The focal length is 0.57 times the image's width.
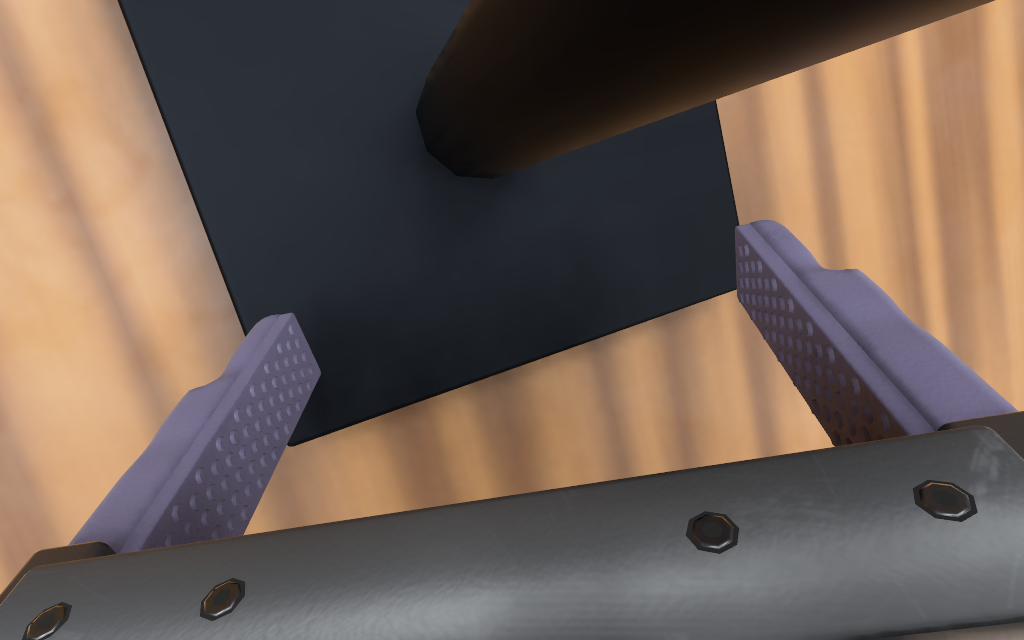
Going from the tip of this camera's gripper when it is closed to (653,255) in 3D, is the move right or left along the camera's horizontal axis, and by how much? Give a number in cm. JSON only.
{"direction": "right", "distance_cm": 5.2}

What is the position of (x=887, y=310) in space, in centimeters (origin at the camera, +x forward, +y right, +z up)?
(10.1, 6.3, 0.2)

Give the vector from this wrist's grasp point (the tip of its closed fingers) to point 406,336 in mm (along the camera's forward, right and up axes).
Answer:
(46, -35, -9)

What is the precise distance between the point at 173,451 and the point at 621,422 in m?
0.181

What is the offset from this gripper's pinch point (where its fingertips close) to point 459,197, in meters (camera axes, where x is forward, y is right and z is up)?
(0.045, -0.017, 0.036)

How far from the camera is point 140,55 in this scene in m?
0.168

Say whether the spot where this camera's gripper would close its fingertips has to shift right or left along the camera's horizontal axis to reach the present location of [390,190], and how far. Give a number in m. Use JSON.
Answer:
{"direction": "left", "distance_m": 0.039}

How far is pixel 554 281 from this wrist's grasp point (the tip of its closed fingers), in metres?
0.061

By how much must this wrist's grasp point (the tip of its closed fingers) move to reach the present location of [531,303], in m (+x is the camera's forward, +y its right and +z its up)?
(0.057, 0.007, 0.002)

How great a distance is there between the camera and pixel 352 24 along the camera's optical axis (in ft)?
0.595

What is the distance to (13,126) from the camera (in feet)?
0.596

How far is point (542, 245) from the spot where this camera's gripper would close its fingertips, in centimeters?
6.0

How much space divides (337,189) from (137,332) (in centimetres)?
8.4

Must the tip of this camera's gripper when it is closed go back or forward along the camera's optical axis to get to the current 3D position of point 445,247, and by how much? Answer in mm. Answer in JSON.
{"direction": "forward", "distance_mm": 46}

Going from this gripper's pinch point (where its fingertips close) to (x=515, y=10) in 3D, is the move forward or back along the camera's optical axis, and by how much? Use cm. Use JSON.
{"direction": "back", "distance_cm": 6.2}

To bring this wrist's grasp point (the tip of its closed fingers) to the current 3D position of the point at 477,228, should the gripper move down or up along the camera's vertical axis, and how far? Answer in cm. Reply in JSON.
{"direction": "up", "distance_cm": 2.7}

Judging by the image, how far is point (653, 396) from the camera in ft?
0.843

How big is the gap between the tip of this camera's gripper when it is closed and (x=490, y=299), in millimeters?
53

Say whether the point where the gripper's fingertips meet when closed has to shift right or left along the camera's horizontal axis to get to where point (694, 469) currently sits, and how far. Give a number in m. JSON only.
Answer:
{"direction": "right", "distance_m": 0.019}

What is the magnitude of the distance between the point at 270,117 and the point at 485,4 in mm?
102
